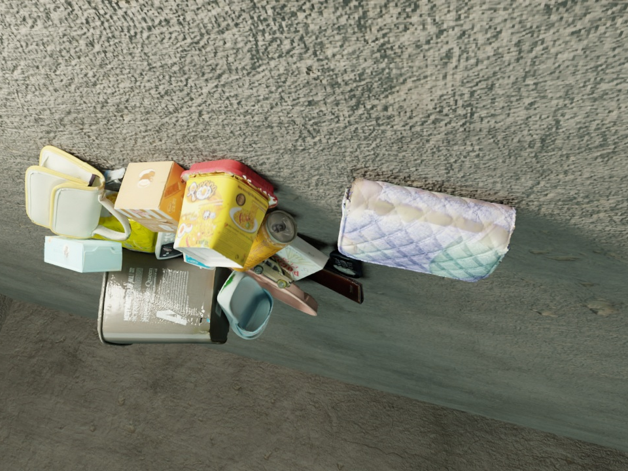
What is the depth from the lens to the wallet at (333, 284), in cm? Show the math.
Edge pixels: (311, 274), (363, 301)
Physical size parallel to the image plane ≈ 10.9 cm
Apparent size = √((363 - 311)² + (301 - 274)²) = 59 px
Focal length ≈ 600 px
Depth = focal length × physical size / apparent size = 600 × 10.9 / 59 = 110.8 cm
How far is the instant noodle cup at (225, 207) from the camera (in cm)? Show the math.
Edge pixels: (225, 159), (225, 267)
Physical size parallel to the image plane ≈ 14.9 cm
Apparent size = 267 - 159 = 108 px
Depth = focal length × physical size / apparent size = 600 × 14.9 / 108 = 82.8 cm
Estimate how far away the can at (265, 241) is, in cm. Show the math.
Edge pixels: (281, 210), (244, 271)
Physical size parallel to the image plane ≈ 11.6 cm
Apparent size = √((281 - 244)² + (271 - 210)²) = 71 px
Depth = focal length × physical size / apparent size = 600 × 11.6 / 71 = 98.0 cm
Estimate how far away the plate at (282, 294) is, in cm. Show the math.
Edge pixels: (246, 271), (317, 308)
Physical size parallel to the image plane ≈ 16.1 cm
Apparent size = √((317 - 246)² + (308 - 271)²) = 80 px
Depth = focal length × physical size / apparent size = 600 × 16.1 / 80 = 120.8 cm
